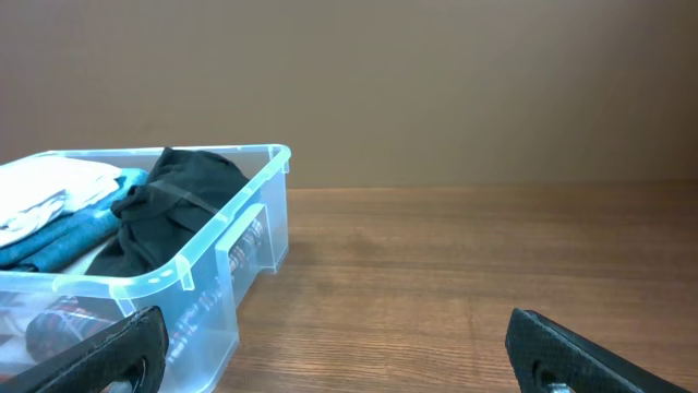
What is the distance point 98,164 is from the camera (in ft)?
1.44

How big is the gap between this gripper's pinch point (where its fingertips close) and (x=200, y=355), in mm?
225

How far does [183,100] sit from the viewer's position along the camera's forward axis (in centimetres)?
59.9

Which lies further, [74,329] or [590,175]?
[590,175]

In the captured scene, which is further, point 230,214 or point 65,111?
point 65,111

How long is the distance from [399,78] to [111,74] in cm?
47.9

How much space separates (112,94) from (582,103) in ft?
2.52

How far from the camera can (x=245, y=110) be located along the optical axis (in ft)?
1.95

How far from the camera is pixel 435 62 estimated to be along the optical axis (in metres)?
0.53

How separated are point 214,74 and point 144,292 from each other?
452 mm

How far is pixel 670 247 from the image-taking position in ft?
1.37

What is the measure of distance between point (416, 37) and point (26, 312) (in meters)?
0.53

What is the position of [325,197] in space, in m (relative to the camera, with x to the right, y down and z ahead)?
(-0.035, 0.003, 0.613)

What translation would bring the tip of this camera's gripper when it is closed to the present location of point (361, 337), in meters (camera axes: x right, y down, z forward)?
(0.015, 0.099, 0.236)

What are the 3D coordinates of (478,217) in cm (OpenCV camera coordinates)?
(19.2, 3.3, 51.3)

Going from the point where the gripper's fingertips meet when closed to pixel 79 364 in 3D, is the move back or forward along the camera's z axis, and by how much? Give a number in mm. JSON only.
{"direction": "back", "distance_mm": 32}

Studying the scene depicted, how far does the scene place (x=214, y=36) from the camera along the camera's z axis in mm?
541

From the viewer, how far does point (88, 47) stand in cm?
57.0

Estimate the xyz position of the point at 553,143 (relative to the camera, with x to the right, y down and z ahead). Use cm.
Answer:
(33.6, -8.3, 56.9)

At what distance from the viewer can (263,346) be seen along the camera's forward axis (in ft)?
1.08

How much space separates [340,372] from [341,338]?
1.43 inches

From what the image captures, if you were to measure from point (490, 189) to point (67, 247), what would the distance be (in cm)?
57.6

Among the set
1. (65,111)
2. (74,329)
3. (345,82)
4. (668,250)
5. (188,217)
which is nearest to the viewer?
(74,329)

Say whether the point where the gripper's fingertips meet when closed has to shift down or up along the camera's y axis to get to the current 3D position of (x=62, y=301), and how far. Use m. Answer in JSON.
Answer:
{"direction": "down", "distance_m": 0.036}

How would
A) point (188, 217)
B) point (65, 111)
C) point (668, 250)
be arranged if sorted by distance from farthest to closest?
point (65, 111), point (668, 250), point (188, 217)

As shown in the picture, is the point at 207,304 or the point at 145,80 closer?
the point at 207,304

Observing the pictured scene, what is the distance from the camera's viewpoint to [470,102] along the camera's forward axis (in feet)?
1.81
